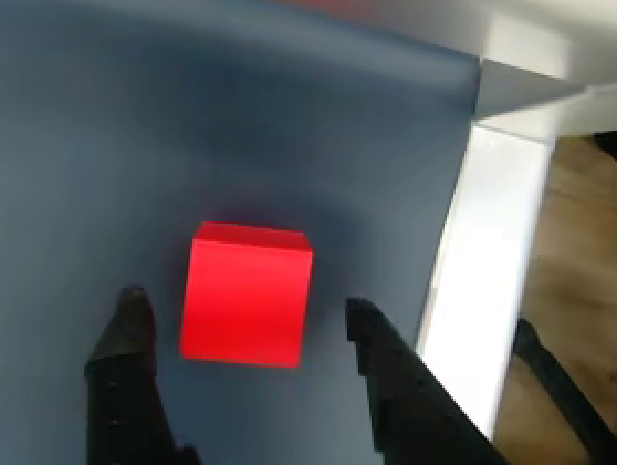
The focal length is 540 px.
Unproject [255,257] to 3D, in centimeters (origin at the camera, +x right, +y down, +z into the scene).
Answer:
(-1.5, 0.7, 15.1)

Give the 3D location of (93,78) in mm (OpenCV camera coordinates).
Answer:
(-74, -53, 183)

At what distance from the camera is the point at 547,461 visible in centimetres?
101.5

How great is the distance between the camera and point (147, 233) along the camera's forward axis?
0.188 m

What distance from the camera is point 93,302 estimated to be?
187 millimetres

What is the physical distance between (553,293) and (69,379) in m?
0.971

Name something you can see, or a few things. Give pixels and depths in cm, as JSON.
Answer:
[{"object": "ungripped red cube", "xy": [248, 295], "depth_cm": 15.2}]

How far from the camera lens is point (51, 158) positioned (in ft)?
0.599

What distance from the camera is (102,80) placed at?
0.602 ft

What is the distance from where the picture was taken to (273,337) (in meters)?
0.155

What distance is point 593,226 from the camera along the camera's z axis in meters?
1.012

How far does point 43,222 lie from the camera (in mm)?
184

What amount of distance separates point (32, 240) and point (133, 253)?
3.3 centimetres
